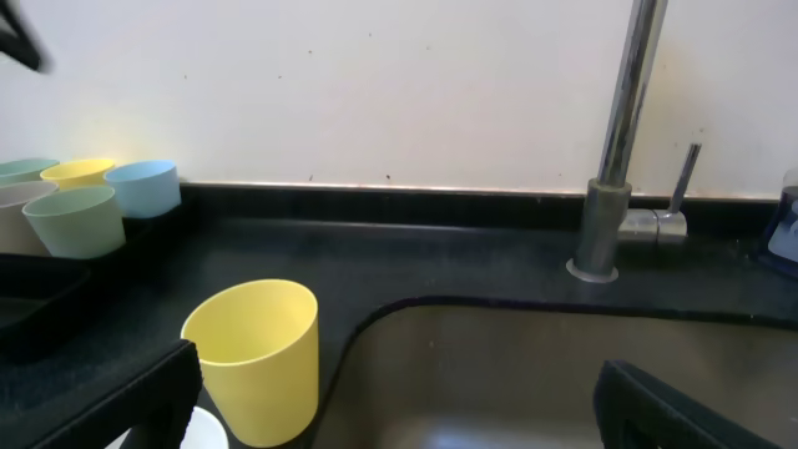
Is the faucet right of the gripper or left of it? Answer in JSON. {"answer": "right"}
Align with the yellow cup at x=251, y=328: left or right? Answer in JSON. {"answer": "left"}
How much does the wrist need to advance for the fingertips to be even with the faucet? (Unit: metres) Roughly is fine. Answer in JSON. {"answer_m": 0.27}
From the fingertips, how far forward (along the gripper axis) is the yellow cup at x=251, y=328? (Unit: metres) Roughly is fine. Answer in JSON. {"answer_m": 0.14}
